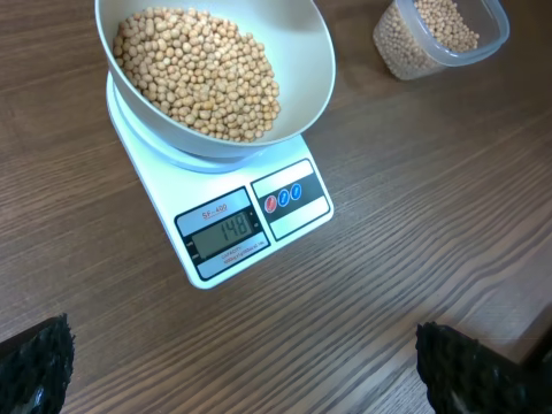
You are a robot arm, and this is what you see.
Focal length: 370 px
[INFO] the bowl near x=313, y=69 observed depth: 0.294 m
[INFO] the surface at x=15, y=251 distance to camera: 0.246 m
[INFO] the surface at x=415, y=291 to the scale near x=243, y=230 straight line: 0.201 m
[INFO] range offset the surface at x=483, y=116 behind the surface at x=378, y=251: 0.136 m
